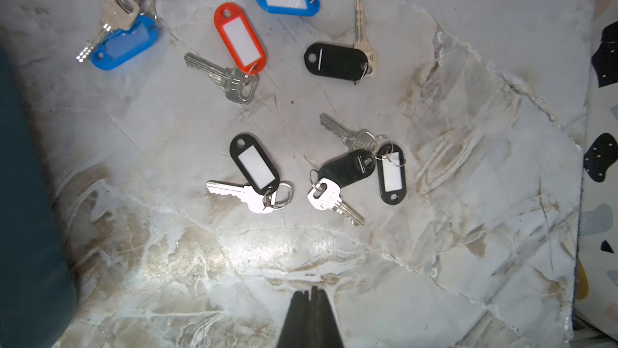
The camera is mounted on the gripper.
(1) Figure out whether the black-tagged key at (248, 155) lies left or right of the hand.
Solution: I'd say left.
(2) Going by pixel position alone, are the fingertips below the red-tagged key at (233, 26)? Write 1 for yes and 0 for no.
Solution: 1.
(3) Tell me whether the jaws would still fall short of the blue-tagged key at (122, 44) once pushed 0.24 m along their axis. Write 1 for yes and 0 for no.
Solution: 0
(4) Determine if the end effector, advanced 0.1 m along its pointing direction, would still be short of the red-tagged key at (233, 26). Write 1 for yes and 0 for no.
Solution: 1
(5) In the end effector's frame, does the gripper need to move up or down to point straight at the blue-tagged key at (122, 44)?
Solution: It's up in the gripper's frame.
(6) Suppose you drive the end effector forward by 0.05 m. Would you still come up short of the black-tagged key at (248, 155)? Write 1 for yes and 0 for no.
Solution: 1
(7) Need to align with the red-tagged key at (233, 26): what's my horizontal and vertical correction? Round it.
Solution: Correction is 0.06 m left and 0.09 m up.
